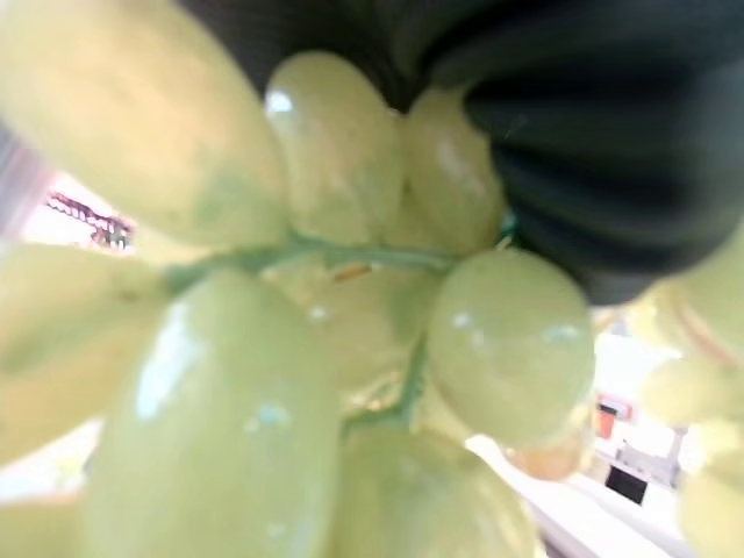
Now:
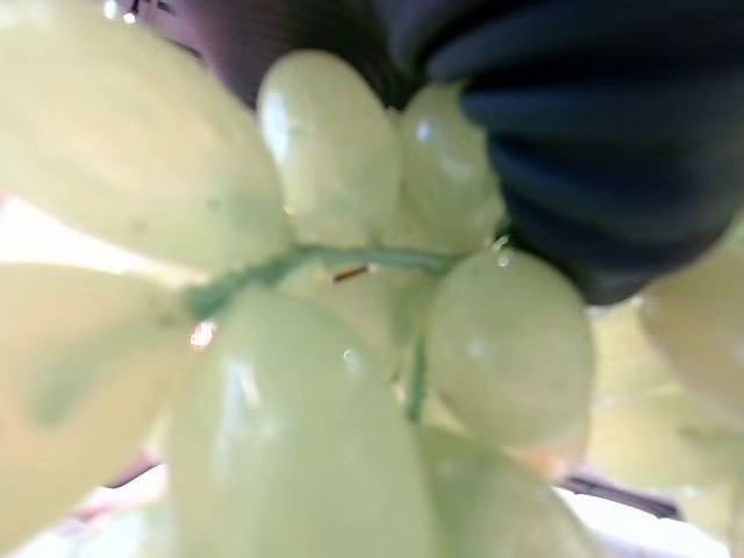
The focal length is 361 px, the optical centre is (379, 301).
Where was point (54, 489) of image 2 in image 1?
out of view
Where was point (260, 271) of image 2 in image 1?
moved
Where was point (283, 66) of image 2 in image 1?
moved
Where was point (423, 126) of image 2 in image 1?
moved
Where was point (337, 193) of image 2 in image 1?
moved
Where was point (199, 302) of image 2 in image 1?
moved
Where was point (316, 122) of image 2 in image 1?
moved
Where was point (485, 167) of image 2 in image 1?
moved
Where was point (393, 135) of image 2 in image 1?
moved
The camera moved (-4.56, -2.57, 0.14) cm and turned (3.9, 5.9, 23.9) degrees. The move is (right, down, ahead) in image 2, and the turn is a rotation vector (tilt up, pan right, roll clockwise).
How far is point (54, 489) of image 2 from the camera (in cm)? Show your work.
Match in image 1: out of view, so can't triangulate
Depth by eye ≈ 5.1 cm
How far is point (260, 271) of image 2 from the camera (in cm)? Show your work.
Match in image 1: it moved, so can't triangulate
Depth by eye ≈ 6.4 cm
